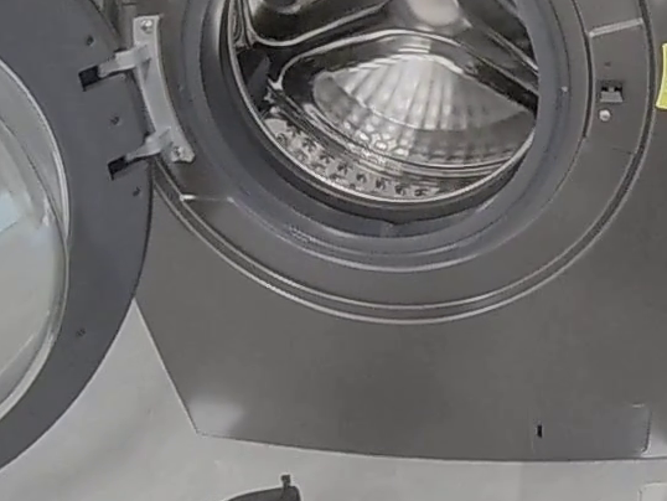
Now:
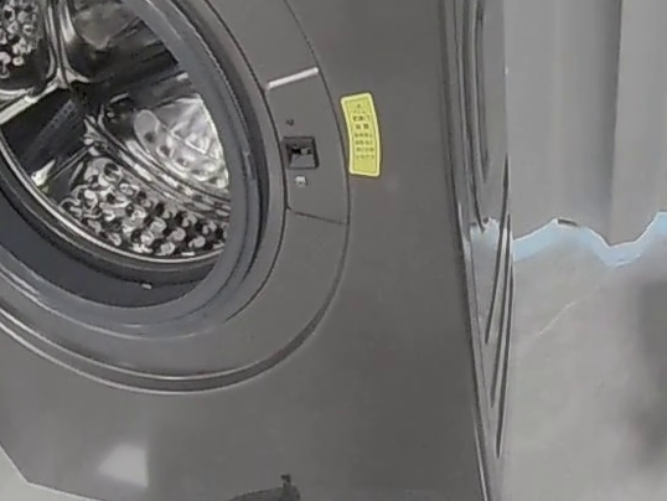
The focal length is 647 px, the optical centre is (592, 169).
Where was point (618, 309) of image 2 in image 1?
out of view
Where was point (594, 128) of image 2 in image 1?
out of view
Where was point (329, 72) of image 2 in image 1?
[654, 23]
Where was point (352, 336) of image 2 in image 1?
[615, 255]
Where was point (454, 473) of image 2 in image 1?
out of view
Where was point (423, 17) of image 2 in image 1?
out of view
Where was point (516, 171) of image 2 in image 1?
hidden
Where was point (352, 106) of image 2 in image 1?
out of view
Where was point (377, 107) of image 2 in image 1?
out of view
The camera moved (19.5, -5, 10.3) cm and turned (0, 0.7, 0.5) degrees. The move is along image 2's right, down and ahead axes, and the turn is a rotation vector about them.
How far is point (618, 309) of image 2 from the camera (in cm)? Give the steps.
In image 1: out of view, so can't triangulate
Depth by eye ≈ 98.0 cm
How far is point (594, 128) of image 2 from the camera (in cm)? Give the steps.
In image 1: out of view, so can't triangulate
Depth by eye ≈ 103.5 cm
